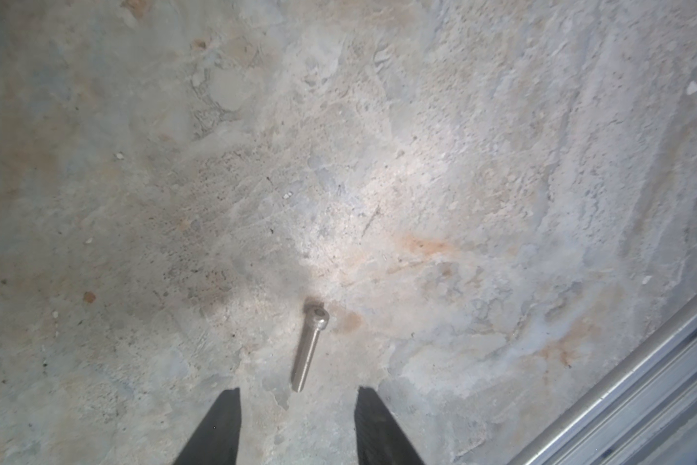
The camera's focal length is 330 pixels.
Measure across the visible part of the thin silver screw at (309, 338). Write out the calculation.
Physical size ≈ 3.6 cm
Endpoints: (291, 387), (321, 307)
Apparent size = √((321 − 291)² + (387 − 307)²) = 85 px
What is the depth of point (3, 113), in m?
0.091
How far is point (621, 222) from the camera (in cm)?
14.9
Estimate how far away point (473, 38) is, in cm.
11.3
